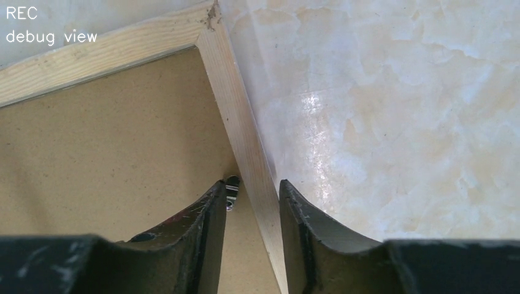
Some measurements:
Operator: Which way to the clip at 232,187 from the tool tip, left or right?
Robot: left
